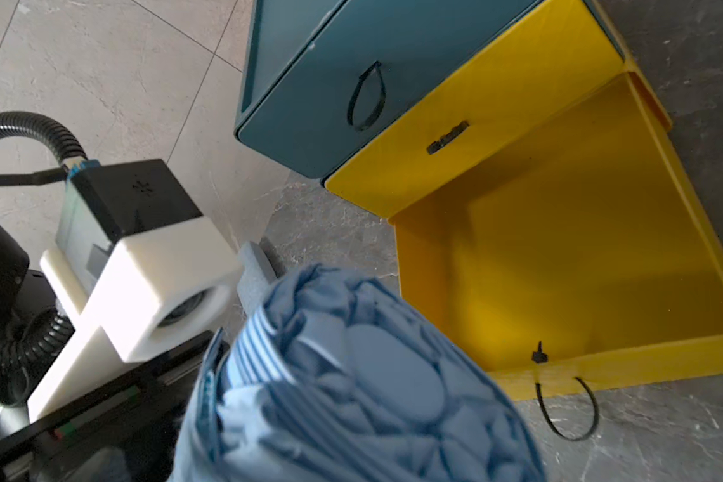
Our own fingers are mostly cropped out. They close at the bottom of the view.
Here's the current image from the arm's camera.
Input: What's the left-right separation from the fingertips to the black loop handle at pixel <373, 68>?
[a] right: 3.3cm [b] left: 3.3cm
Output: a
Input: How much higher or lower than the tool line is the yellow drawer at pixel <551, 59>, as seen by the wrist camera?
[a] down: 6.0cm [b] up: 6.0cm
Output: b
Input: What forward distance along the approach axis separates the fingertips from the yellow drawer at pixel <551, 59>?
[a] 18.6cm [b] 11.2cm
Output: a
Input: In the hand cam, gripper up or down to aim squarely at the black loop handle at pixel <373, 68>?
[a] down [b] up
Output: b
